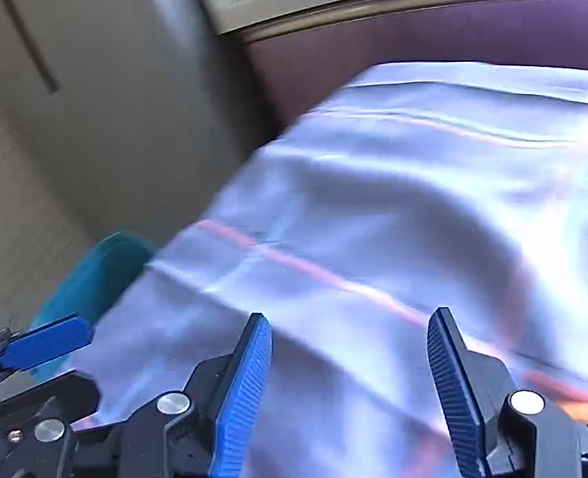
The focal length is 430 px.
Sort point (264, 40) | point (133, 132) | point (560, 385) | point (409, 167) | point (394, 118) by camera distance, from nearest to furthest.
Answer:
point (560, 385) → point (409, 167) → point (394, 118) → point (264, 40) → point (133, 132)

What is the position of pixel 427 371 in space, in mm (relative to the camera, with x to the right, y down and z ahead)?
(57, 59, 175)

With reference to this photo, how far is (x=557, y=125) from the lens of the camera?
0.243 m

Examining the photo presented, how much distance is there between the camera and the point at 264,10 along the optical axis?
2.047ft

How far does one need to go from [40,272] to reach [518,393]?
5.244 ft

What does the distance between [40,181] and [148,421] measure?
153.2 cm

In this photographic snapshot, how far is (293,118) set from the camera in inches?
30.36

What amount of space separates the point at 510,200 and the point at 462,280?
5.6cm

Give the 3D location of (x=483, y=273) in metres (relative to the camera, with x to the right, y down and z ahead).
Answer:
(0.091, 0.017, 0.192)

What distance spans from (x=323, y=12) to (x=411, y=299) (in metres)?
0.532

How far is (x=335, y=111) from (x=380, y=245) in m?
0.179

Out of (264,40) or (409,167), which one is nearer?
(409,167)

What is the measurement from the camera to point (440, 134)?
0.285 m

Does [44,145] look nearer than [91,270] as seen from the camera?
No

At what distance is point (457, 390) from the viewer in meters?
0.084

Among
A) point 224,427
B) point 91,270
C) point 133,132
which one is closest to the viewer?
point 224,427

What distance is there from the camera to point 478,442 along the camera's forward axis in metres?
0.067

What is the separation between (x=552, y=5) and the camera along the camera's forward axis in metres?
0.409

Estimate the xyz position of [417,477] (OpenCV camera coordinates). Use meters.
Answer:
(0.045, 0.094, 0.144)

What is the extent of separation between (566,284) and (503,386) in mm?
118

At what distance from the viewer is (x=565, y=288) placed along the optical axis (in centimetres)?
16.5

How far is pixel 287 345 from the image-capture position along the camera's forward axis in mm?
207

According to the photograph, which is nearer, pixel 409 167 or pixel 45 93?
pixel 409 167
